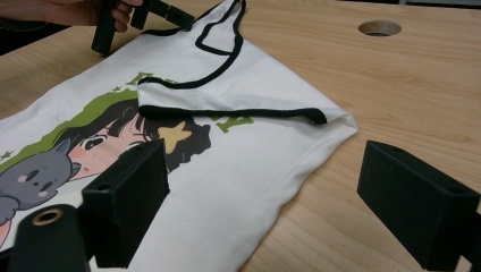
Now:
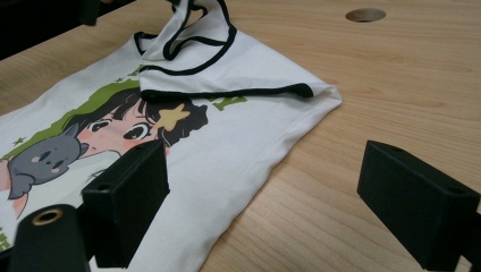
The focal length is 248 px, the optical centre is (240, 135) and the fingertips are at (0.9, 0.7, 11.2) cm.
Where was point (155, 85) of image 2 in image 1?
[154, 100]
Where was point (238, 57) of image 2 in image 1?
[245, 70]
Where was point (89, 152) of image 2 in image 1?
[80, 174]
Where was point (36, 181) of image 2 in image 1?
[21, 206]
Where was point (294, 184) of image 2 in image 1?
[305, 227]
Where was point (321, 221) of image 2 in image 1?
out of view
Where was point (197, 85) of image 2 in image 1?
[200, 101]
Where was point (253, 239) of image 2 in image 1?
out of view
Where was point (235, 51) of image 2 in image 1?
[241, 64]
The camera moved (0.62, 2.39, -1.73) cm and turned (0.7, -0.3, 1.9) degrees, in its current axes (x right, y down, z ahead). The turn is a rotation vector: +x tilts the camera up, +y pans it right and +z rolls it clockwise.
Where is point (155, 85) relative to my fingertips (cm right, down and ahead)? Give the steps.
In image 1: (154, 100)
Lens distortion: small
Corrected for the turn = (154, 100) rotated by (-0.7, 0.3, -1.9) degrees = (155, 106)
Shift in y = 106 − 85 = 21 px
Pixels from centre = 106 − 135 = -29 px
Depth = (focal length × move down − pixels from centre × move ahead) / shift = (248 × 2.39 − (-29) × (-1.73)) / 21 = (592.72 − 50.17) / 21 = 542.55 / 21 = 25.8 cm
Right of the camera = (x − centre x) × depth / focal length = (155 − 240) × 25.8 / 248 = -8.8 cm
Down from the camera = (y − centre y) × depth / focal length = (85 − 135) × 25.8 / 248 = -5.2 cm
Offset = (right, down, depth) − fingertips = (-8.8, -5.2, 25.8) − (0.9, 0.7, 11.2) = (-9.7, -5.9, 14.6) cm
Would closing now pinch that exact spot? no
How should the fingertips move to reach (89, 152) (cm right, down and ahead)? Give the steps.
In image 1: (80, 174)
Lens distortion: small
Corrected for the turn = (80, 174) rotated by (-0.7, 0.3, -1.9) degrees = (83, 182)
Shift in y = 182 − 152 = 30 px
Pixels from centre = 182 − 135 = 47 px
Depth = (focal length × move down − pixels from centre × move ahead) / shift = (248 × 2.39 − 47 × (-1.73)) / 30 = (592.72 − (-81.31)) / 30 = 674.03 / 30 = 22.5 cm
Right of the camera ≈ -13.9 cm
Down from the camera ≈ 1.5 cm
Offset = (right, down, depth) − fingertips = (-13.9, 1.5, 22.5) − (0.9, 0.7, 11.2) = (-14.8, 0.8, 11.3) cm
Would closing now pinch that exact spot? no
